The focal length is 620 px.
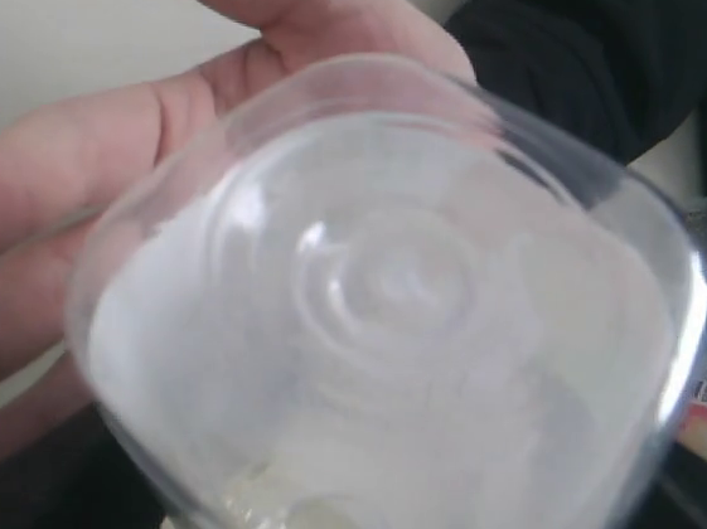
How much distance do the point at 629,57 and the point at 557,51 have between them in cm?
3.8

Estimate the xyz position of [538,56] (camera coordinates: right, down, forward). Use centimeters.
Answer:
(7.0, -7.9, 23.2)

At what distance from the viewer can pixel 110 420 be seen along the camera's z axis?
9.2cm

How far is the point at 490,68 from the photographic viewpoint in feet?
0.727

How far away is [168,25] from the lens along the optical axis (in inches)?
8.48

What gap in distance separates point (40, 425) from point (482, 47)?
0.193m

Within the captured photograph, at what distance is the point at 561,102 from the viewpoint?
0.231m

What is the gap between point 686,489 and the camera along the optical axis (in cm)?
7.7

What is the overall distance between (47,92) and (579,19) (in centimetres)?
19.8

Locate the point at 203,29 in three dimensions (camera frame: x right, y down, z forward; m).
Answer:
(-0.054, -0.085, 0.224)

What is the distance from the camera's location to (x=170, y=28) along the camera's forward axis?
216 mm

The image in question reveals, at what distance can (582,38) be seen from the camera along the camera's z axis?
0.798 ft

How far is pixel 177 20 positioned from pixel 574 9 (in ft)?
0.507

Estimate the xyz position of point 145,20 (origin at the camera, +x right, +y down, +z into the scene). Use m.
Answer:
(-0.071, -0.083, 0.211)

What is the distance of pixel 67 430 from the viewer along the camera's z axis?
3.53 inches

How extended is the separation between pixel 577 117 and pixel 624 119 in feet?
0.112

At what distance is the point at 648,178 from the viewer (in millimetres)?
421
